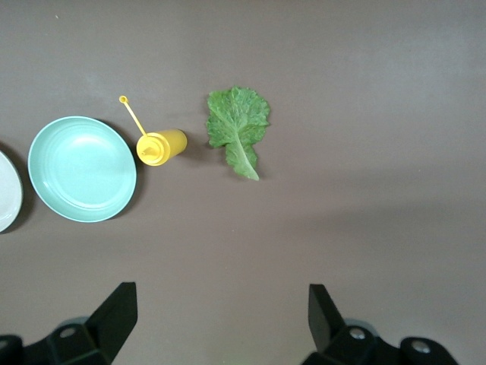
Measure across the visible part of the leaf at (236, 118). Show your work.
Real span ≈ 13.8 cm
Edges: (228, 164), (242, 88)
Span in pixels = √((242 - 228)² + (164 - 88)²) = 77 px
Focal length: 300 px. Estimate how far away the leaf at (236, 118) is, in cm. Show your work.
Distance = focal length × real span / span in pixels = 300 × 13.8 / 77 = 53.8 cm
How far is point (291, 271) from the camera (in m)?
0.61
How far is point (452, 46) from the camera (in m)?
0.52
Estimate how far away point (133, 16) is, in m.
0.51
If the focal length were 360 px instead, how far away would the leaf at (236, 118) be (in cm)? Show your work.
Distance = focal length × real span / span in pixels = 360 × 13.8 / 77 = 64.5 cm
